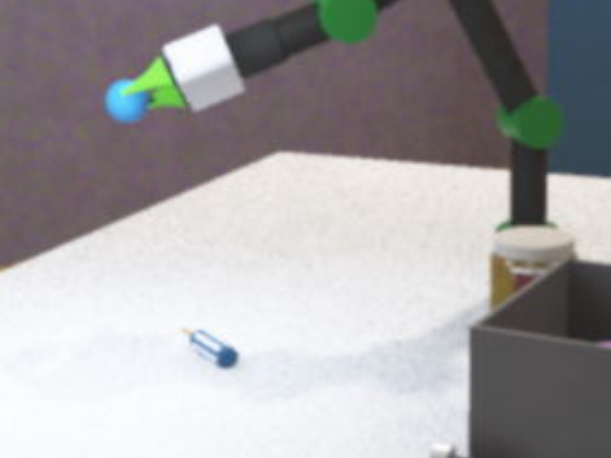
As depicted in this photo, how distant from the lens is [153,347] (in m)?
1.35

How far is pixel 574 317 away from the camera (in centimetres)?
118.5

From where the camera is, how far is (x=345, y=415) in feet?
3.84

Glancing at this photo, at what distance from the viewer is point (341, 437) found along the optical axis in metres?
1.13

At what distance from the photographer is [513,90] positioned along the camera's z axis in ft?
5.05

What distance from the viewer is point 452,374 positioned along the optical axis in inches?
49.35

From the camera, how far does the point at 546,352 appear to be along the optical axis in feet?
3.24

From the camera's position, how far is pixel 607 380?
3.177 ft

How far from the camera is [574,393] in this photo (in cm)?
98.4
